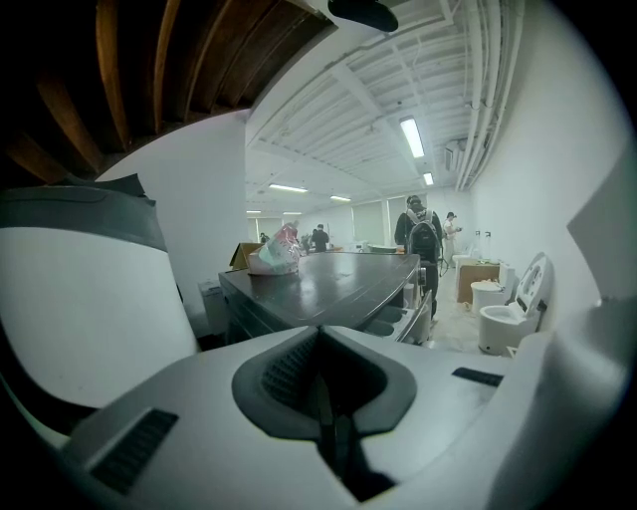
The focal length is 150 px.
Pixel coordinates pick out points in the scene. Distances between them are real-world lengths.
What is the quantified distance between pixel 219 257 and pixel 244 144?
1.32 metres

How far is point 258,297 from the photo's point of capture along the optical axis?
277 mm

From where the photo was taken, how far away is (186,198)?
1082 millimetres

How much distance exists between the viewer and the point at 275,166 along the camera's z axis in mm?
3105

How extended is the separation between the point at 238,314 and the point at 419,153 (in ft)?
10.74

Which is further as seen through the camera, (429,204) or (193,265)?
(429,204)

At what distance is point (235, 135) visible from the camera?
1335 mm

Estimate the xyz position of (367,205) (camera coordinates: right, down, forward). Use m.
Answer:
(1.912, -1.757, 5.365)

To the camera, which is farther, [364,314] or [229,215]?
[229,215]

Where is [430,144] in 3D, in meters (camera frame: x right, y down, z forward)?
(2.302, -2.181, 2.229)

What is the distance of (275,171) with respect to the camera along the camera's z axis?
3365 mm

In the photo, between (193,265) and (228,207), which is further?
(228,207)

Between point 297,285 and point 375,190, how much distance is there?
211.94 inches

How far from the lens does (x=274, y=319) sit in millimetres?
204

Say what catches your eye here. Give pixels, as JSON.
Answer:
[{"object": "drawer", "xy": [406, 313]}]

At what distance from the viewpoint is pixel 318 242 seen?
16.019 feet

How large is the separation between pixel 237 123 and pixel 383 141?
99.31 inches

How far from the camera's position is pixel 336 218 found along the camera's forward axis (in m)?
5.53
